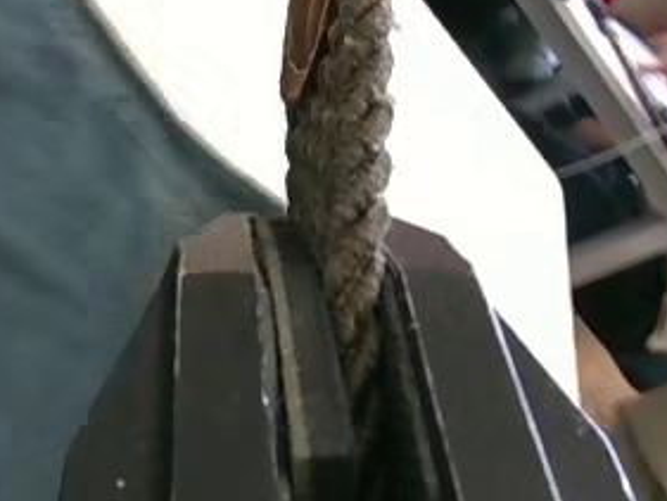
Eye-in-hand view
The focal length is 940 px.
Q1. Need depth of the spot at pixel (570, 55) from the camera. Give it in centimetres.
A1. Its depth is about 118.2 centimetres.

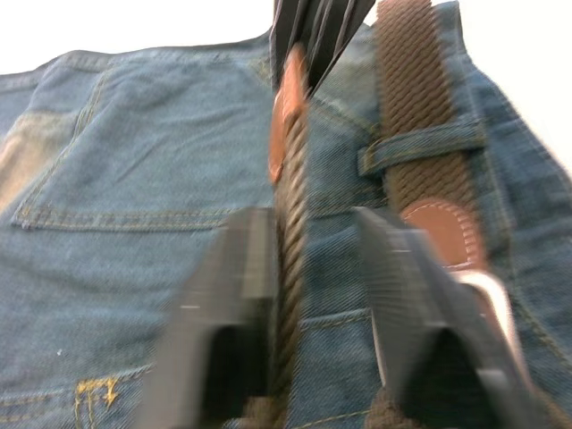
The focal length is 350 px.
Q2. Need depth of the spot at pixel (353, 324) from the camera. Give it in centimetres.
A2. Its depth is about 13.3 centimetres.

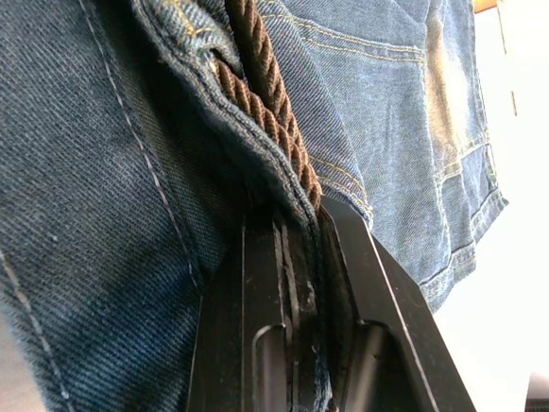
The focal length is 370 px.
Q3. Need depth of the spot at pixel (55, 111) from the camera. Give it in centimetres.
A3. Its depth is about 7.3 centimetres.

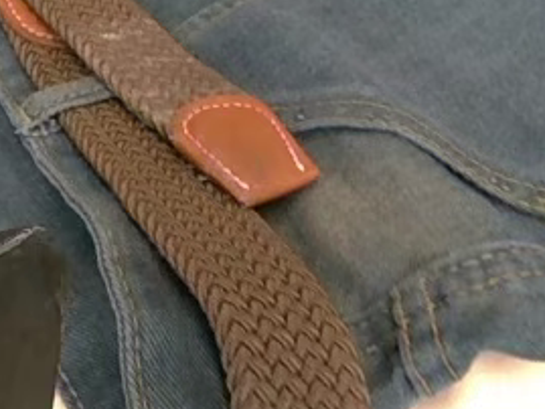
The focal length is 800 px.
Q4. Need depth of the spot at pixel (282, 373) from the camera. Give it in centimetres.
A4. Its depth is about 16.3 centimetres.

